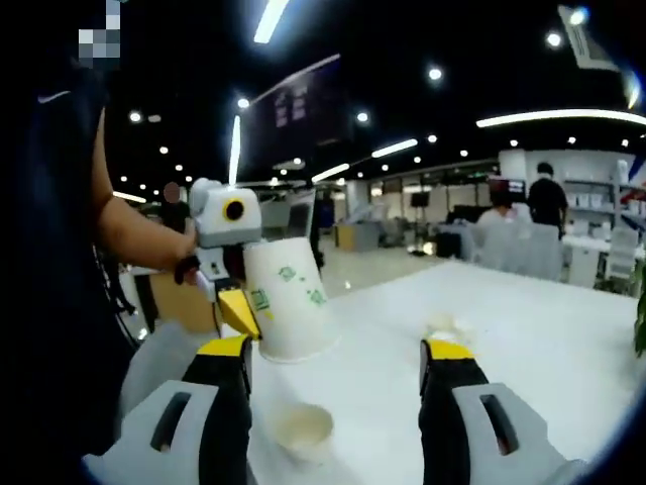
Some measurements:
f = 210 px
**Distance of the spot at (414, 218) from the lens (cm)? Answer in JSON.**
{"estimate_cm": 540.0}

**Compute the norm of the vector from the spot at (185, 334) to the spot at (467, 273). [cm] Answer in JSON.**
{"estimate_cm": 113.8}

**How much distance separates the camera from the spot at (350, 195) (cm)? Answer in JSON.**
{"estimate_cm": 595.9}

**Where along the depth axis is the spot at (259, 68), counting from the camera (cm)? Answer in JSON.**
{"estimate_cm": 168.7}

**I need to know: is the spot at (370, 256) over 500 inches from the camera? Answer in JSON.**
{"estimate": false}

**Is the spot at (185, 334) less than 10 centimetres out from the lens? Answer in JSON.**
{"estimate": false}

